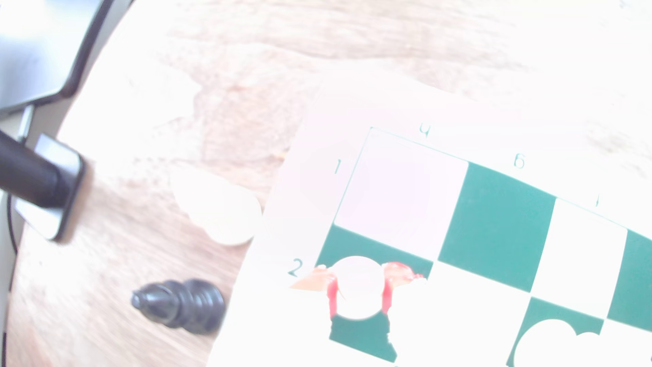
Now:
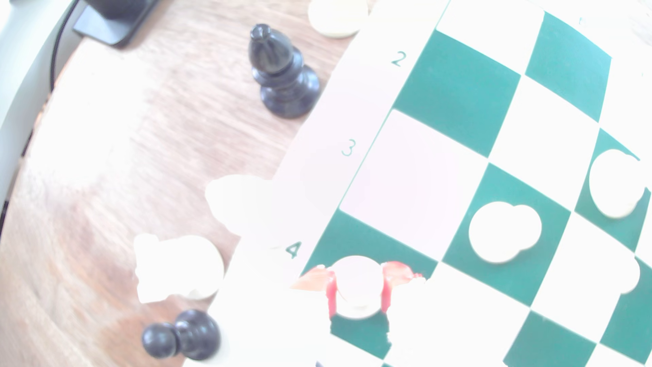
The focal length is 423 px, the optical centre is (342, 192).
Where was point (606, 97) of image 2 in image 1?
[544, 252]
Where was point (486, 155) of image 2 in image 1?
[393, 357]
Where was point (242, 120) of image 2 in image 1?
[165, 332]
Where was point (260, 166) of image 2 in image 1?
out of view
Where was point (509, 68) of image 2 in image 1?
[420, 254]
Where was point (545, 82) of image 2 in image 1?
[465, 259]
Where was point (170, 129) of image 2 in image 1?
[111, 333]
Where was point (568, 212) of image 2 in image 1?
out of view
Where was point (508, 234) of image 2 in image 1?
out of view
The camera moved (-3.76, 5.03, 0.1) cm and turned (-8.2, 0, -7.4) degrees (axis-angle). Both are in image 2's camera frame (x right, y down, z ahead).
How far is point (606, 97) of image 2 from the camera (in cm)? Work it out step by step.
Match in image 1: (544, 252)
Lens distortion: too large to triangulate
Depth by eye ≈ 13.4 cm
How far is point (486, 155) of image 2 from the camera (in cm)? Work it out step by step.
Match in image 1: (393, 357)
Lens distortion: too large to triangulate
Depth by eye ≈ 13.5 cm
